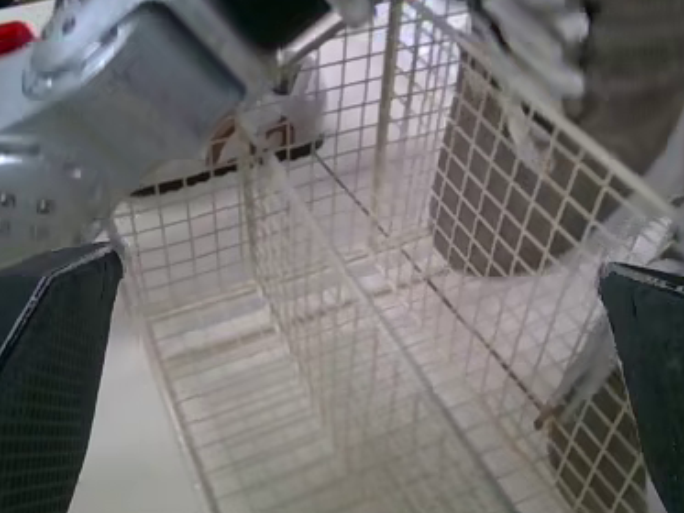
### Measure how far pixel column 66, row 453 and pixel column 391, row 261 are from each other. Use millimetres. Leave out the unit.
342

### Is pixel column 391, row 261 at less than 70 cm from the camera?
yes

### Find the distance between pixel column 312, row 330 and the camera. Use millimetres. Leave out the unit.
364

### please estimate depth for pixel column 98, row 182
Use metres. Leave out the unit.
0.205

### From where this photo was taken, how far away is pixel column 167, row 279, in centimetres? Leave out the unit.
39.6

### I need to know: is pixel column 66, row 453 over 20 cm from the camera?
no

